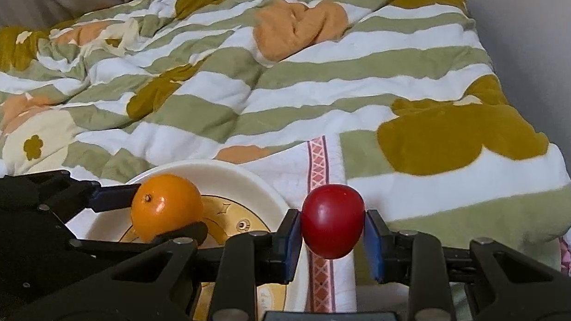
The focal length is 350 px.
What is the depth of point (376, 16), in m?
0.775
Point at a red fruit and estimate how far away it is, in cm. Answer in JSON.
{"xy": [334, 207], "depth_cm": 13.7}
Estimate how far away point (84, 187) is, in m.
0.195
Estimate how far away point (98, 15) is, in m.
1.034
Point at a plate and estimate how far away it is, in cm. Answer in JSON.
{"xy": [242, 203], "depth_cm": 26.8}
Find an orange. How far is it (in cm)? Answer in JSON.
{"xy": [167, 203], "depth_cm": 22.1}
